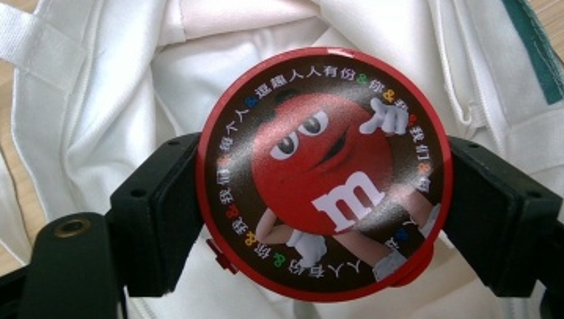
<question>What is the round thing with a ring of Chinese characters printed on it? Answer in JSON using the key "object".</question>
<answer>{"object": "M&M's candy container"}</answer>
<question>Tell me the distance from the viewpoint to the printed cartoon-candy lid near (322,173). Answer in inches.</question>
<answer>2.9 inches</answer>
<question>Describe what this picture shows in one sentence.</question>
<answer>A black two-fingered gripper holds a round red container with a cartoon M&M's character on its lid, above a piece of white cloth lying on a wooden surface.</answer>
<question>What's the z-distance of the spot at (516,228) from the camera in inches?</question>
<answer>2.6 inches</answer>
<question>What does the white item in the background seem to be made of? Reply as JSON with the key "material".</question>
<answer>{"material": "fabric"}</answer>
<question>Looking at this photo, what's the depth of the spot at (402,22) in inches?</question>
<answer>7.7 inches</answer>
